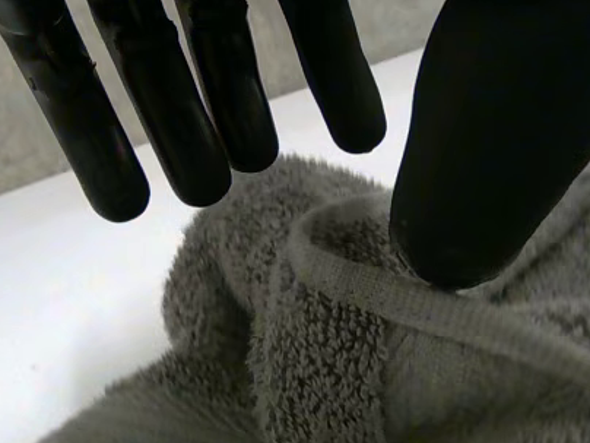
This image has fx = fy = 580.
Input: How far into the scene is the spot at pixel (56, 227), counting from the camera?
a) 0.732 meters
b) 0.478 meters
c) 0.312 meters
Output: b
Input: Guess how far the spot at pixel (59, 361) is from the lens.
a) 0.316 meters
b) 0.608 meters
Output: a
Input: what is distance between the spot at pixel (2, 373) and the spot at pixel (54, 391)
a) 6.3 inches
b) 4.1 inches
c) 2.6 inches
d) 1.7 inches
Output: d
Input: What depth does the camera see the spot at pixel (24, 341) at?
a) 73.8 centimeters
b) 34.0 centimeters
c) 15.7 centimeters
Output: b
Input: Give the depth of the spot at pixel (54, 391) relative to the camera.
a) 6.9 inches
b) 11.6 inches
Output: b
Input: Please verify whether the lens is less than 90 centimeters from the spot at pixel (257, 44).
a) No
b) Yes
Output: b
